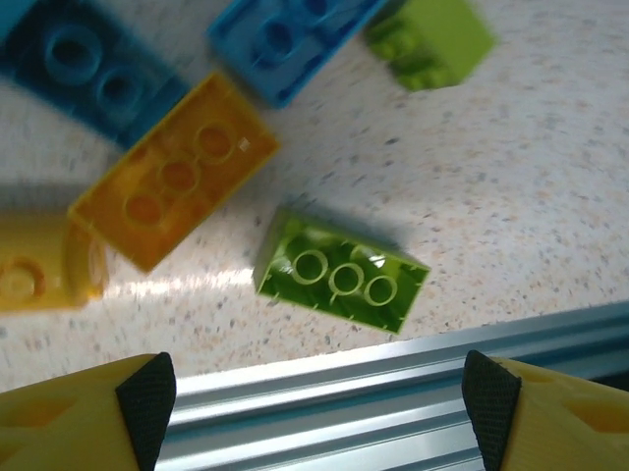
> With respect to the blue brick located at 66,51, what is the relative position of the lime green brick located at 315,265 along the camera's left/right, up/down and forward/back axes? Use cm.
6.8 cm to the right / 6.2 cm down / 4.4 cm forward
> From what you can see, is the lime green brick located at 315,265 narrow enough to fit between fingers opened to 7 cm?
yes
